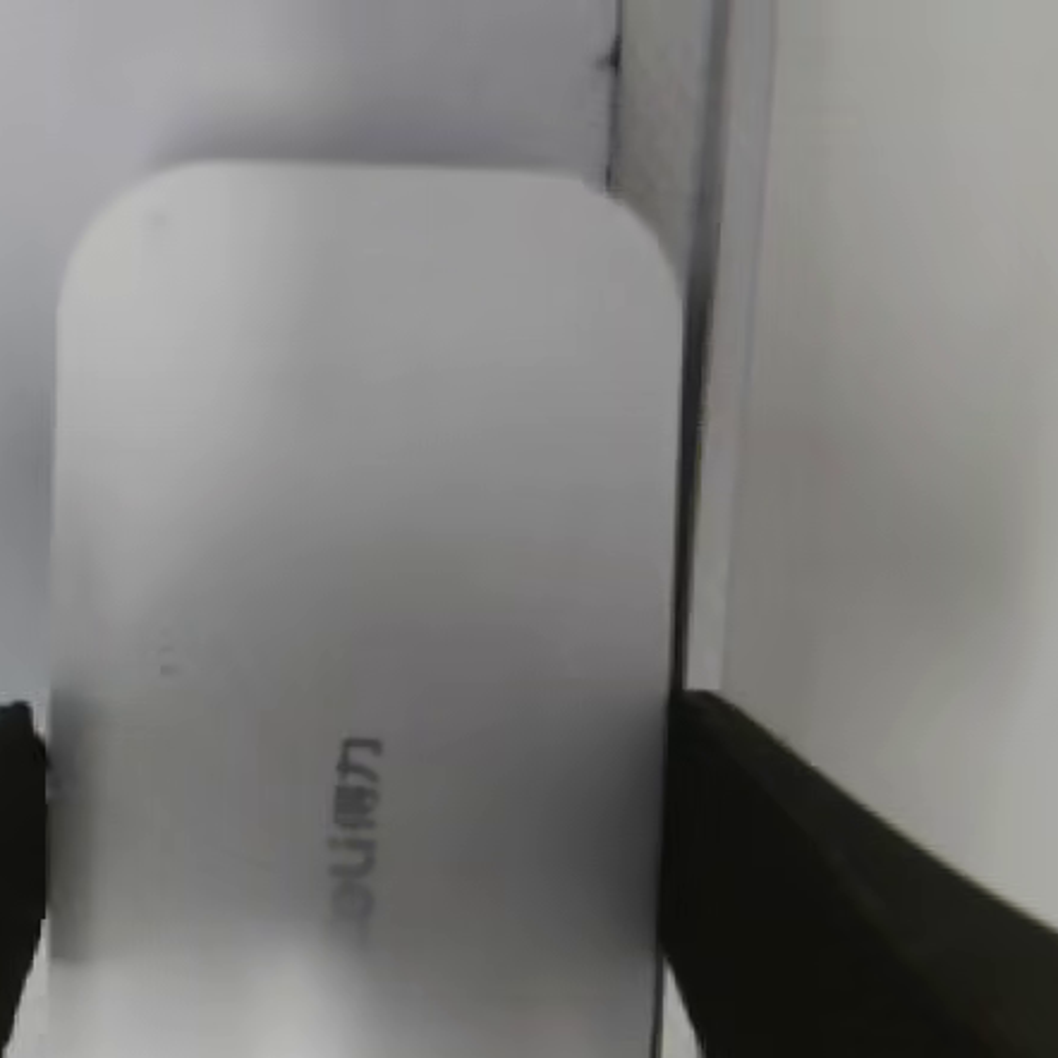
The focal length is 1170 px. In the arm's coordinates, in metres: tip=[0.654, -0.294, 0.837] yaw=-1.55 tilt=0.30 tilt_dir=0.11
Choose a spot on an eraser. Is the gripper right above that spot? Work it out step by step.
Eraser: pixel (362, 551)
Going straight down, the gripper lands at: (346, 777)
Gap right in the image ≈ 0.002 m
Gap up in the image ≈ 0.025 m
Image right, in the arm's axes = (cos(yaw), sin(yaw)) = (cos(-1.55), sin(-1.55)) = (0.021, -1.000)
Image up, in the arm's axes = (-sin(yaw), cos(yaw)) = (1.000, 0.021)
Move = gap right × image right + gap up × image up = 0.002 × (0.021, -1.000) + 0.025 × (1.000, 0.021) = (0.025, -0.001) m
Target = tip + move = (0.654, -0.294) + (0.025, -0.001) = (0.679, -0.295) m
Distance to move = √(0.025² + (-0.001)²) = 0.025 m
Lined up (within 0.02 m)? 0.025 ≥ 0.02, so no
